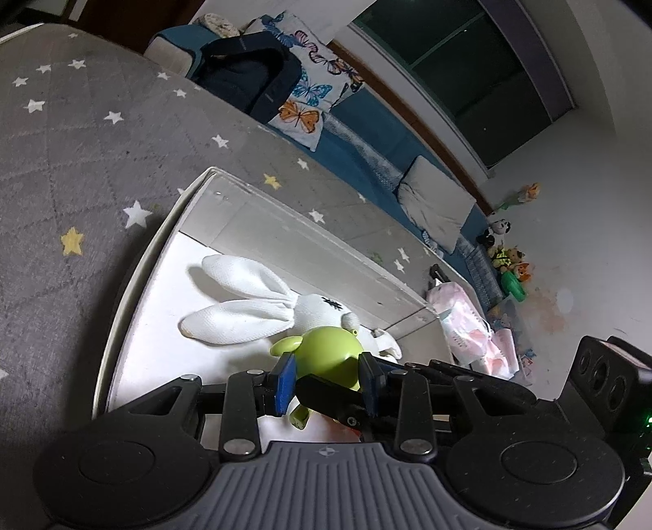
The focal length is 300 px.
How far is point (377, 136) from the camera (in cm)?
168.9
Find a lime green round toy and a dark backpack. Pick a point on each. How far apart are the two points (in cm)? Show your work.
Lime green round toy: pixel (327, 352), depth: about 16.8 cm
Dark backpack: pixel (254, 72), depth: about 89.8 cm
Difference in the image plane: about 87.8 cm
Depth difference = 89.8 - 16.8 = 73.0 cm
Total distance = sqrt(difference in the image plane^2 + depth difference^2) = sqrt(87.8^2 + 73.0^2) = 114.2 cm
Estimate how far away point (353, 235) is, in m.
0.433
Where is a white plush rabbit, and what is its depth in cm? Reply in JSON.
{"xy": [272, 308], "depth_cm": 20.7}
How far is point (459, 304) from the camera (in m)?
0.448
